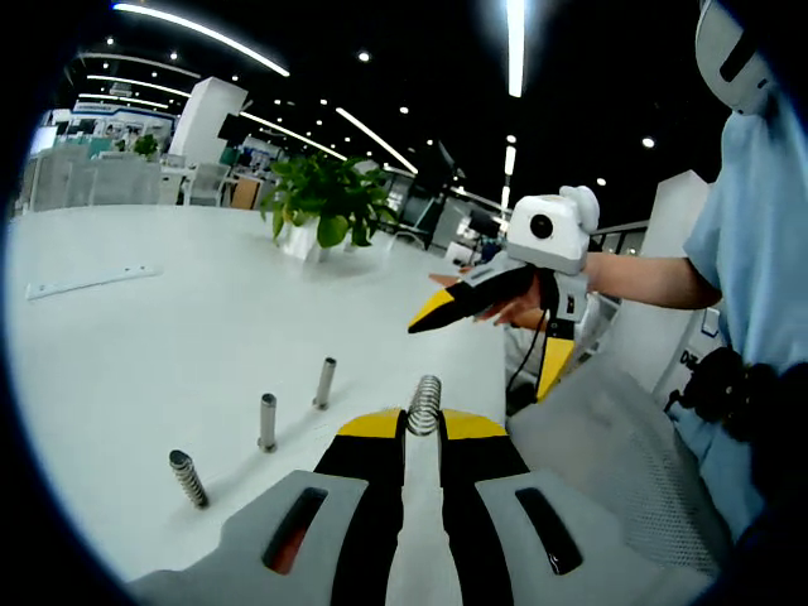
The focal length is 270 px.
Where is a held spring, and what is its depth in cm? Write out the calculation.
Location: (426, 407)
Edge pixels: (409, 404), (440, 406)
Size in pixels = sqrt((440 - 409)**2 + (406 - 404)**2) = 31 px
True size ~ 1.5 cm
Depth = focal length * true size / size in pixels = 270 * 1.5 / 31 = 13.1 cm
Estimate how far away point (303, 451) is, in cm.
18.2
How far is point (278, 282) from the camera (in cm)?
47.4
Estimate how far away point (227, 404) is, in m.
0.18
